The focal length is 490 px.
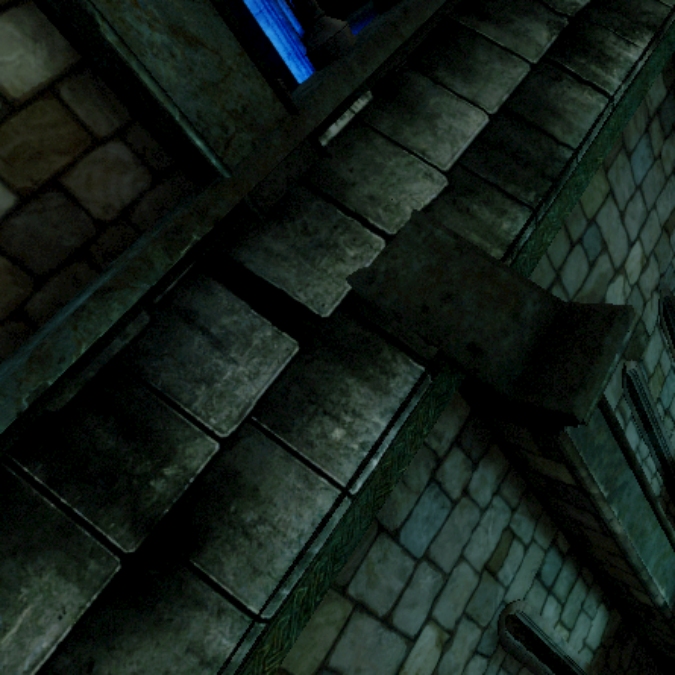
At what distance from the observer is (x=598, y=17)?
3666 millimetres

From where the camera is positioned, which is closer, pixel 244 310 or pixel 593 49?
pixel 244 310

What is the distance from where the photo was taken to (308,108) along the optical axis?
2.89 meters

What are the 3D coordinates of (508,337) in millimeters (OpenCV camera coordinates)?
(950, 0, 2620)

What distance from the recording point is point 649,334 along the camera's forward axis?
4594 millimetres

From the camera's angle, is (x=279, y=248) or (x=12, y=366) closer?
(x=12, y=366)

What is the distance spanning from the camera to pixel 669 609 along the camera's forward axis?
4054 mm

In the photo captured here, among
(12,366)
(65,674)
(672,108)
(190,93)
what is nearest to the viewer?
(65,674)

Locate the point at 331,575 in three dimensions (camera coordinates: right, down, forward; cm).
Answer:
(-2, 115, 235)

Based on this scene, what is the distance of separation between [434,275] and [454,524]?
166 cm

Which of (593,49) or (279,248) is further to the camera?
(593,49)

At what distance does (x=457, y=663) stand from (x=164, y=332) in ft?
9.73

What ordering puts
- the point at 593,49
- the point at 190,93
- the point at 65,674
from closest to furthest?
the point at 65,674
the point at 190,93
the point at 593,49

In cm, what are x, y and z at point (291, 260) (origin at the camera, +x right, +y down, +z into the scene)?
(-25, -43, 272)

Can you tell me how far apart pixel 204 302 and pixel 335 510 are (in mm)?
1253

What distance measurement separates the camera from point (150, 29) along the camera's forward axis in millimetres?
2397

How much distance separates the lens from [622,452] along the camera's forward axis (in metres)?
3.29

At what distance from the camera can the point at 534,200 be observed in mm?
2982

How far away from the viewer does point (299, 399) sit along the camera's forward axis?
2.46m

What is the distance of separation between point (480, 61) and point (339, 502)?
3107 mm

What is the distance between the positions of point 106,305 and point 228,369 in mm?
639

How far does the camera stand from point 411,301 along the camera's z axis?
2.67 meters

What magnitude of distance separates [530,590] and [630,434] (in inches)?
73.9
